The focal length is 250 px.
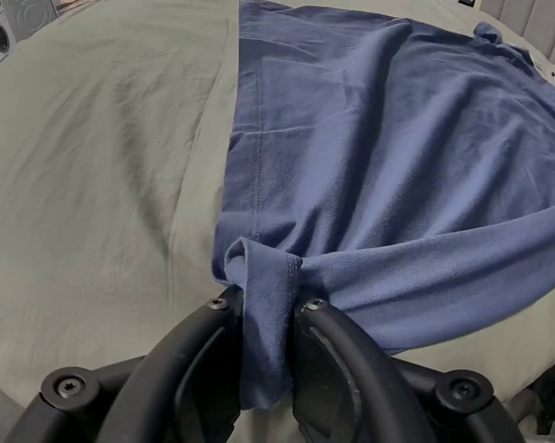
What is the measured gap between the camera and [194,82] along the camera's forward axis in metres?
0.177

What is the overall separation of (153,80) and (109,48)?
159mm

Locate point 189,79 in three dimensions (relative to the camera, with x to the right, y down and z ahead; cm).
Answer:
(-7.5, -11.9, 17.9)

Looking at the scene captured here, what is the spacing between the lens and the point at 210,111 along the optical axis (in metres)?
0.163

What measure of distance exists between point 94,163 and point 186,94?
8.8 cm

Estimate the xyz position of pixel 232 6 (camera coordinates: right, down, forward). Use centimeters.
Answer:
(-6.8, -33.2, 28.6)

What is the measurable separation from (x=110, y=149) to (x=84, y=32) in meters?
0.426

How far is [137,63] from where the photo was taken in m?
0.197

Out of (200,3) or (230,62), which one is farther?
(200,3)

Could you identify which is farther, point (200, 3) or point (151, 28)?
point (200, 3)

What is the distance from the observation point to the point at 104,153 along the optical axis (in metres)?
0.142

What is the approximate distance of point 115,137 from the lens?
14.8cm

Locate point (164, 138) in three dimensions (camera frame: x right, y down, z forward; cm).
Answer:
(-7.6, -5.3, 14.9)

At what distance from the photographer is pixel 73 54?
232 mm

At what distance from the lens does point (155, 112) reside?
16.1 centimetres

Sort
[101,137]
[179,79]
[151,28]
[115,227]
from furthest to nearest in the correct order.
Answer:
[151,28] → [179,79] → [101,137] → [115,227]

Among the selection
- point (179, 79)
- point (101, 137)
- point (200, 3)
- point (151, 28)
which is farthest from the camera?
point (200, 3)

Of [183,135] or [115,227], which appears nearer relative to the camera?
[115,227]

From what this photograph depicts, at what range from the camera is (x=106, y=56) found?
0.212m

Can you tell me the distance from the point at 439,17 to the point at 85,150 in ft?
2.280

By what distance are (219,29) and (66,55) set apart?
0.269 meters

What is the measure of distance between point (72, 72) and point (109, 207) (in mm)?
243

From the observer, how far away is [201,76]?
181 millimetres
